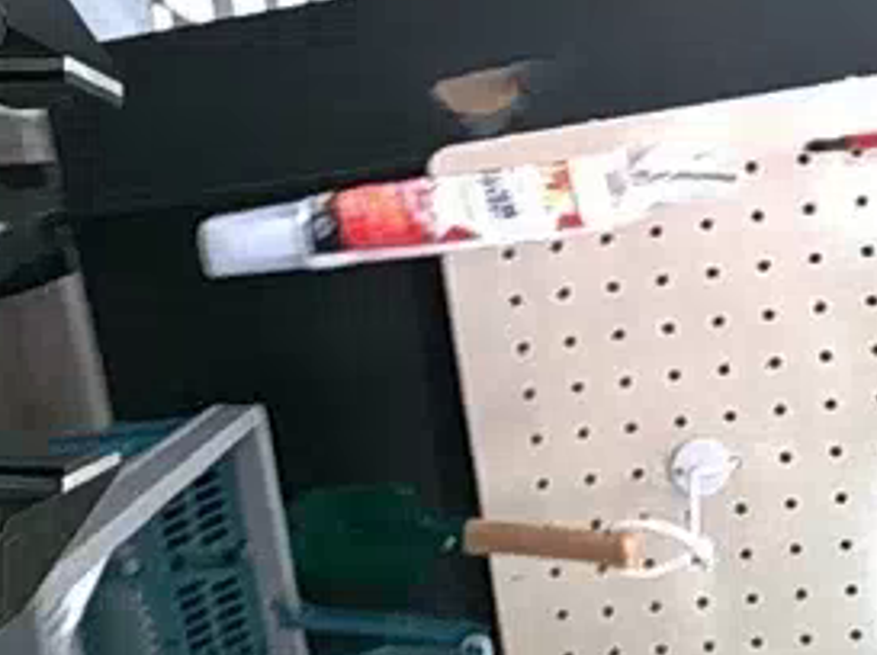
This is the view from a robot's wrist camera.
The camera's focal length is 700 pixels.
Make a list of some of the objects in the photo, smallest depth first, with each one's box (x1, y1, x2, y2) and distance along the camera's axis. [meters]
red glue tube: [196, 148, 736, 279], 0.332 m
white plastic hook: [610, 440, 739, 578], 0.417 m

